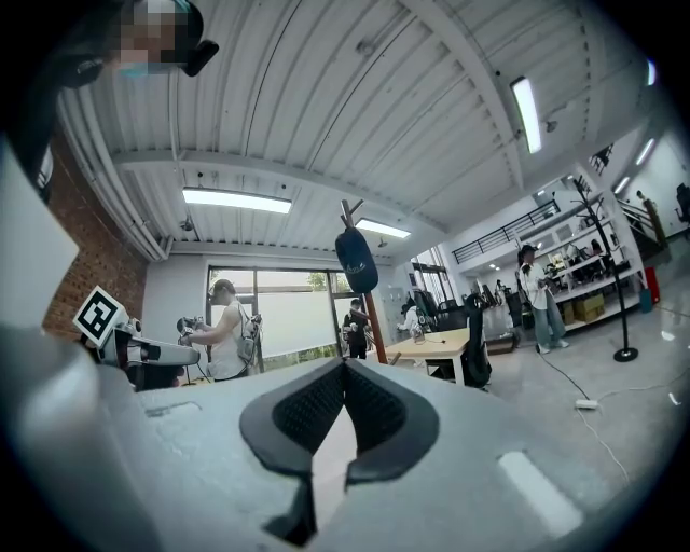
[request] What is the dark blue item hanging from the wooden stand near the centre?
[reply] A cap.
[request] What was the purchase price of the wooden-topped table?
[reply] The photo cannot show that.
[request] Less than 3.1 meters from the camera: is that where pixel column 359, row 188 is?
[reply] yes
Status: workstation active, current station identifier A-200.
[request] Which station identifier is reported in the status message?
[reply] The reported station identifier is A-200.
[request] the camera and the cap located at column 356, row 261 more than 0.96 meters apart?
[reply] no
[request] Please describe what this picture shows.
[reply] The picture shows a fisheye view of a bright indoor workspace with a dark gripper in the foreground, several people, a brick wall, shelves, a table and a dark cap hanging on a wooden stand.
